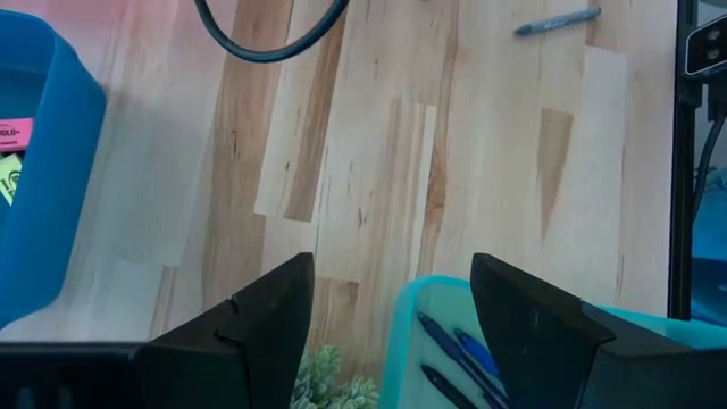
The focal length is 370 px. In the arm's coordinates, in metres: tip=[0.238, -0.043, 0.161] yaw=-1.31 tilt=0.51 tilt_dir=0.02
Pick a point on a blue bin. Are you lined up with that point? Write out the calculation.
Blue bin: pixel (51, 92)
Going straight down, the gripper lands at: (349, 265)
Offset right in the image ~ -0.178 m
Offset up in the image ~ 0.099 m
Image right, in the arm's axes = (cos(yaw), sin(yaw)) = (cos(-1.31), sin(-1.31)) = (0.258, -0.966)
Image up, in the arm's axes = (-sin(yaw), cos(yaw)) = (0.966, 0.258)
Move = offset right * image right + offset up * image up = -0.178 * (0.258, -0.966) + 0.099 * (0.966, 0.258) = (0.050, 0.197) m
New position = tip + move = (0.238, -0.043) + (0.050, 0.197) = (0.288, 0.154) m
Length of the move = sqrt(0.050**2 + 0.197**2) = 0.203 m
Lined up (within 0.02 m)? 0.203 >= 0.02, so no
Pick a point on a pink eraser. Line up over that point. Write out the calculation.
Pink eraser: pixel (18, 135)
Going straight down, the gripper lands at: (349, 265)
Offset right in the image ~ -0.230 m
Offset up in the image ~ 0.088 m
Image right, in the arm's axes = (cos(yaw), sin(yaw)) = (cos(-1.31), sin(-1.31)) = (0.258, -0.966)
Image up, in the arm's axes = (-sin(yaw), cos(yaw)) = (0.966, 0.258)
Move = offset right * image right + offset up * image up = -0.230 * (0.258, -0.966) + 0.088 * (0.966, 0.258) = (0.026, 0.245) m
New position = tip + move = (0.238, -0.043) + (0.026, 0.245) = (0.264, 0.202) m
Length of the move = sqrt(0.026**2 + 0.245**2) = 0.246 m
Lined up before the move (within 0.02 m)? 0.246 >= 0.02, so no
